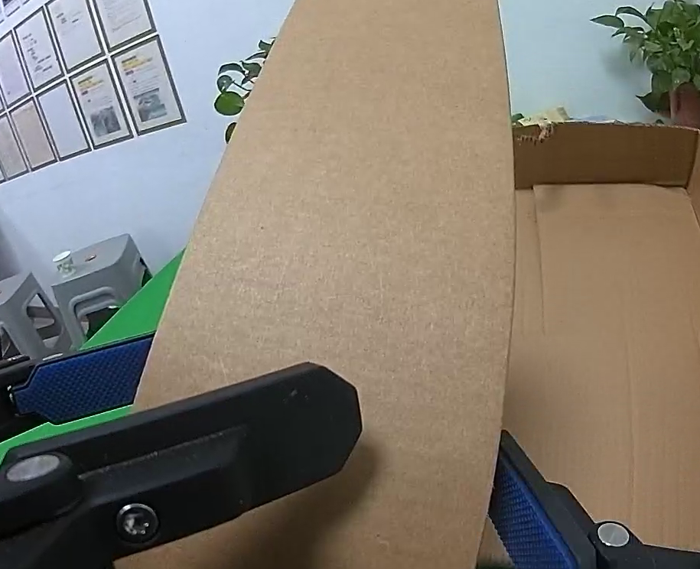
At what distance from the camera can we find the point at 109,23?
1346mm

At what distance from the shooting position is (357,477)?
0.325 feet

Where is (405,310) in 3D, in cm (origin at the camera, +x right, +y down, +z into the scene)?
(1.4, 0.6, 11.8)

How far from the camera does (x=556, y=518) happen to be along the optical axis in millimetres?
81

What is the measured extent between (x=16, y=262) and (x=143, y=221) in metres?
1.164

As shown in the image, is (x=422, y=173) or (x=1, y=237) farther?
(x=1, y=237)

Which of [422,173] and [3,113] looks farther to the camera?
[3,113]

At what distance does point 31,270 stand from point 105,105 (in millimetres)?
1246

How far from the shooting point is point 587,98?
1.097 metres

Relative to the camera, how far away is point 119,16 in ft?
4.338

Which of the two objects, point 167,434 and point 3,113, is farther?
point 3,113

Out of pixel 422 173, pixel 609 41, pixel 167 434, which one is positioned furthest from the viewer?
pixel 609 41

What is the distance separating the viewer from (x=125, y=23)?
52.50 inches

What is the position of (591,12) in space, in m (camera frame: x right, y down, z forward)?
(0.655, -0.712, 0.968)

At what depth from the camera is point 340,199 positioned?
0.447 feet

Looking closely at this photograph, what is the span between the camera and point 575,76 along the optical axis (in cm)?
107.8

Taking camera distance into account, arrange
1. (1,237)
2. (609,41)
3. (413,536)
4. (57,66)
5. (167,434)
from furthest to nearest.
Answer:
(1,237), (57,66), (609,41), (413,536), (167,434)

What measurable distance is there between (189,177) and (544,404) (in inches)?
61.02

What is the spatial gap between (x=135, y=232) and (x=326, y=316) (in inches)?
77.34

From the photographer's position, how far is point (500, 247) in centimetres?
12.5

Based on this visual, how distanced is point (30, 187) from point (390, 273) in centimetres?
241.7

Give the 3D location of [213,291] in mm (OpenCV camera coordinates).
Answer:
(-37, 2, 125)

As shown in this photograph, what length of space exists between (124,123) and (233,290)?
5.813ft
